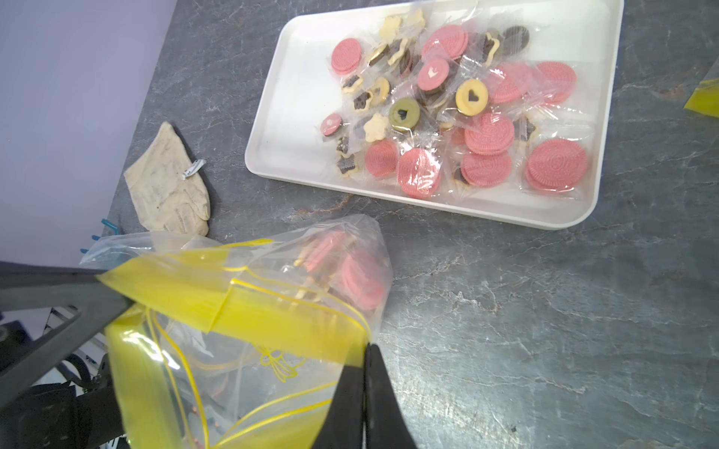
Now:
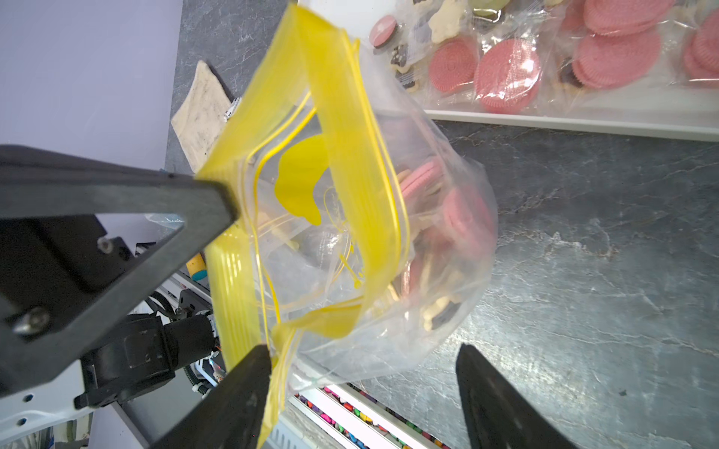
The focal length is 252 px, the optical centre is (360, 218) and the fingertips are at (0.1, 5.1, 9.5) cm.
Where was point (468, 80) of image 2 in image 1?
[392, 171]
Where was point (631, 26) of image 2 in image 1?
[490, 150]
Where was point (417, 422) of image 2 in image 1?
out of view
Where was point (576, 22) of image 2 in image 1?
[461, 142]
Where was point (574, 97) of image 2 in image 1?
[463, 191]
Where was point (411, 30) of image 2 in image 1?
[351, 128]
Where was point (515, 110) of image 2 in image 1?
[424, 196]
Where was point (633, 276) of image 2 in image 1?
[512, 327]
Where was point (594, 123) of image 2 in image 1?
[476, 211]
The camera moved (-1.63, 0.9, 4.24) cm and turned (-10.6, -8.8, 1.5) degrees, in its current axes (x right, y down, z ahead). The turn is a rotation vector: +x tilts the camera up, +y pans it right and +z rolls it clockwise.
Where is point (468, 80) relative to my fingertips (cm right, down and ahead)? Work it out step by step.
In image 1: (392, 171)
Lens distortion: small, but non-square pixels can throw off triangulation
Estimated depth: about 21.2 cm
Right of the camera: about 9.1 cm
Down from the camera: about -10.8 cm
From the fingertips = (right, down, depth) - fingertips = (9.1, -10.8, 21.2) - (0.1, 5.1, 9.5) = (9.0, -15.9, 11.7) cm
Is that point where the fingertips would close? no
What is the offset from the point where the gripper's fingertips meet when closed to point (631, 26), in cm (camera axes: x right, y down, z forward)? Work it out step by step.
In image 1: (490, 150)
Lens distortion: small
Corrected for the turn = (490, 150) rotated by (10.6, 8.8, -1.5) degrees = (554, 81)
Parallax in x = 554 - 631 = -77 px
Pixels from centre = 554 - 360 = 194 px
Depth = (focal length * move right - pixels from centre * move ahead) / parallax = (252 * (-1.63) - 194 * 4.24) / (-77) = (-410.76 - 822.56) / (-77) = -1233.32 / (-77) = 16.0 cm
Right of the camera: about 17.3 cm
Down from the camera: about -11.4 cm
From the fingertips = (right, down, depth) - fingertips = (17.3, -11.4, 16.0) - (0.1, 5.1, 9.5) = (17.2, -16.5, 6.5) cm
Is that point where the fingertips would close? no
